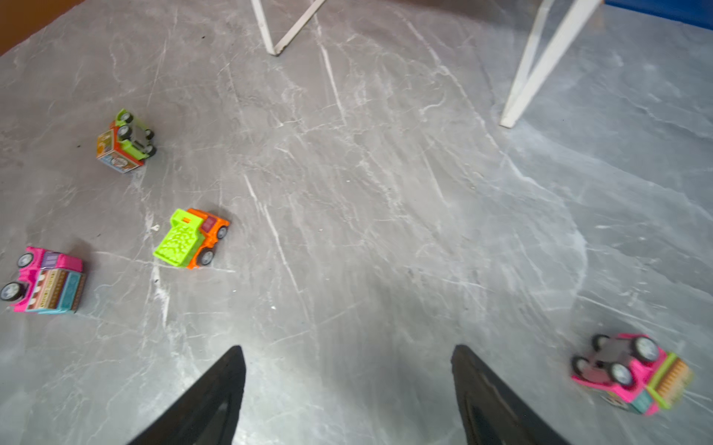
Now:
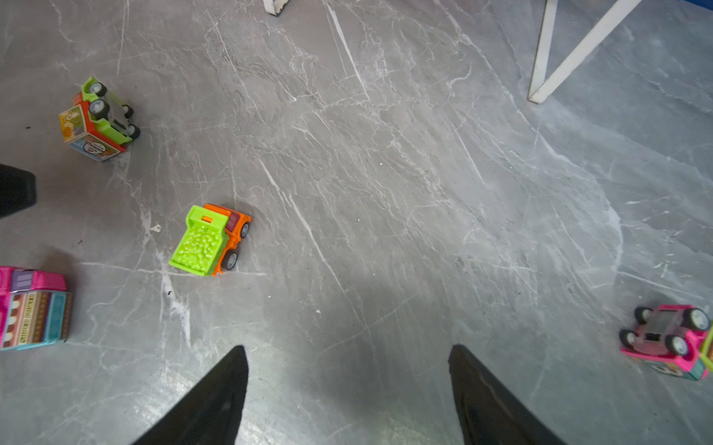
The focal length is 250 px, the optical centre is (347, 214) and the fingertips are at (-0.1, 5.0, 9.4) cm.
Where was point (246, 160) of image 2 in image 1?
[233, 174]
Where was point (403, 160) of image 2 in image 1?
[368, 178]
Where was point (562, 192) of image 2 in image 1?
[524, 213]
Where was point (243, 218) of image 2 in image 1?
[220, 222]
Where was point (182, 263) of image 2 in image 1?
[163, 254]
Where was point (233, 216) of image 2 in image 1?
[209, 219]
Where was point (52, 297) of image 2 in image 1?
[68, 275]
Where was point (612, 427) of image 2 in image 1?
out of view
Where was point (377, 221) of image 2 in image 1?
[337, 232]
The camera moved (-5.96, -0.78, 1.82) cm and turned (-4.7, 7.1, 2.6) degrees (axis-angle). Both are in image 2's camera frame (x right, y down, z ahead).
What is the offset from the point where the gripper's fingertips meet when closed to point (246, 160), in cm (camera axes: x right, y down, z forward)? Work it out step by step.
Same point in image 1: (233, 174)
Lens distortion: small
Corrected for the turn = (233, 174) rotated by (4.7, -7.1, -2.6) degrees = (188, 156)
Disparity in x = 188 - 246 = -58 px
Pixels from centre = 188 - 347 = -159 px
Depth = (focal length * move right - pixels from centre * move ahead) / disparity = (250 * (-5.96) - (-159) * 1.82) / (-58) = (-1490 - (-289.38)) / (-58) = -1200.62 / (-58) = 20.7 cm
Right of the camera ≈ -8.4 cm
Down from the camera ≈ -4.2 cm
From the fingertips = (right, down, depth) - fingertips = (-8.4, -4.2, 20.7) - (-0.1, 5.0, 9.4) = (-8.3, -9.2, 11.3) cm
Between the fingers? no
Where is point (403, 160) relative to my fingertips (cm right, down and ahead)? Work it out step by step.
Same point in image 1: (368, 178)
Lens distortion: small
Corrected for the turn = (368, 178) rotated by (4.7, -7.1, -2.6) degrees = (335, 157)
Disparity in x = 335 - 403 = -68 px
Pixels from centre = 335 - 347 = -12 px
Depth = (focal length * move right - pixels from centre * move ahead) / disparity = (250 * (-5.96) - (-12) * 1.82) / (-68) = (-1490 - (-21.84)) / (-68) = -1468.16 / (-68) = 21.6 cm
Right of the camera ≈ 4.8 cm
Down from the camera ≈ -4.4 cm
From the fingertips = (right, down, depth) - fingertips = (4.8, -4.4, 21.6) - (-0.1, 5.0, 9.4) = (4.9, -9.4, 12.2) cm
Between the fingers? no
